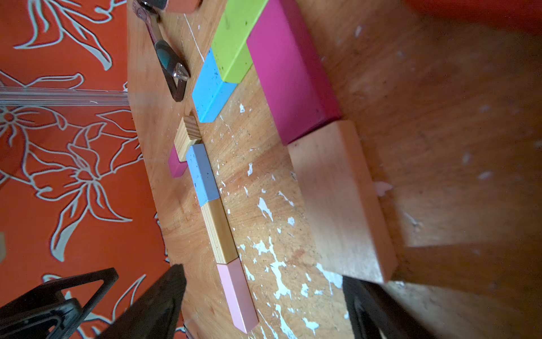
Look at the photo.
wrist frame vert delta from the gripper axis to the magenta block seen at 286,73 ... 8.4 centimetres up
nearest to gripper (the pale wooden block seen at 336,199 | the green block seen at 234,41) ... The pale wooden block
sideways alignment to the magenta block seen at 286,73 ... 0.9 centimetres right
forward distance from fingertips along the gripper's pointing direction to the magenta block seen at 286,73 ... 3.4 centimetres
